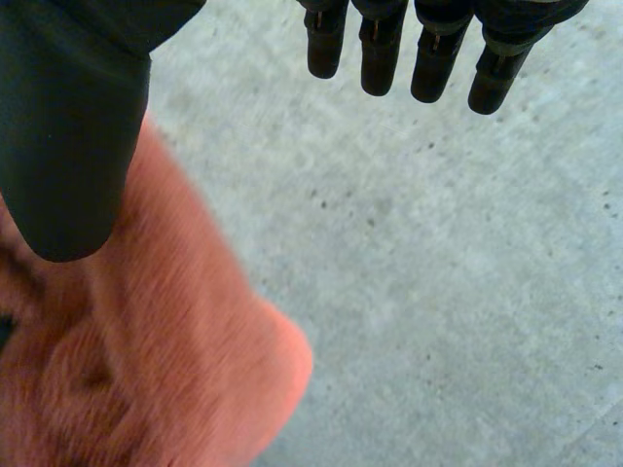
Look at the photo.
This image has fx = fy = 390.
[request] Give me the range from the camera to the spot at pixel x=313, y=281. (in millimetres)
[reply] About 573 millimetres.
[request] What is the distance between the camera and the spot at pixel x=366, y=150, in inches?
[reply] Depth: 22.0 inches.
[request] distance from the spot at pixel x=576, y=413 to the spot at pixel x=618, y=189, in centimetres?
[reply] Estimated: 35.3 centimetres.
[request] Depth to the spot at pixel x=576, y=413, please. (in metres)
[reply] 0.594 metres, roughly.
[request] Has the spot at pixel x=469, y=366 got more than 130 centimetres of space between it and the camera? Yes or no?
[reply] No
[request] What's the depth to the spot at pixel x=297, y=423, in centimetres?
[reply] Somewhere near 58.9 centimetres.
